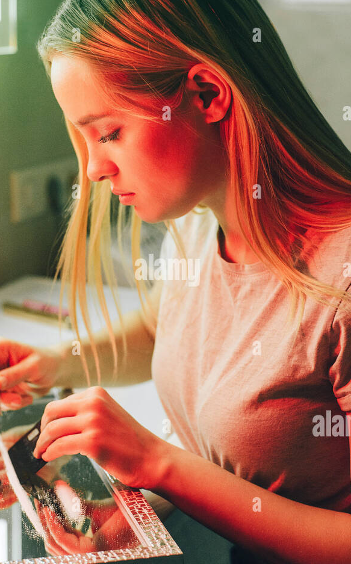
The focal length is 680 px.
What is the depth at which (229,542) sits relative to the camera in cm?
65

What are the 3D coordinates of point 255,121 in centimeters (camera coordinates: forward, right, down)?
(63, 7, -15)

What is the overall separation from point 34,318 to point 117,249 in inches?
8.4

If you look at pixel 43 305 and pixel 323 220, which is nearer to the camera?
pixel 323 220

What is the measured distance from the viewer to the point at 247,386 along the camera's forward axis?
0.65m

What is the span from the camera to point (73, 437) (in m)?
0.59

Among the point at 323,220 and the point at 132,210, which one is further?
the point at 132,210

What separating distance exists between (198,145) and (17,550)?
389 millimetres

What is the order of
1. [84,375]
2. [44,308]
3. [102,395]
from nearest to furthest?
[102,395]
[84,375]
[44,308]

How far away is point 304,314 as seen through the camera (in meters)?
0.62

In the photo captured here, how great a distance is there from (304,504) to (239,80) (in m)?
0.39

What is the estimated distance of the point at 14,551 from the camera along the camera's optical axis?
51 cm

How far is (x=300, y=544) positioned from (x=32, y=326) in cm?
60

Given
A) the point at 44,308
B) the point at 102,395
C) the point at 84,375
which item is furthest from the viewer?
the point at 44,308

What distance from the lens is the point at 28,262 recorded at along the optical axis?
1262mm

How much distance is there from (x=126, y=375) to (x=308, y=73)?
0.72 meters

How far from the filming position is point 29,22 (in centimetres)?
111

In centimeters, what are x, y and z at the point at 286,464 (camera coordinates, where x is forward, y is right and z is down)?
(65, 11, 17)

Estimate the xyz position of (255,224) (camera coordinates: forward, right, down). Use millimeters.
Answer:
(656, 76, -55)

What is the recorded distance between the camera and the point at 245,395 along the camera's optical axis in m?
0.65

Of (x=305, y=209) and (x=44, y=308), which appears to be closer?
(x=305, y=209)

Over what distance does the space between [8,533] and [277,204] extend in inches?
14.8

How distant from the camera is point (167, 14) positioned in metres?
0.60
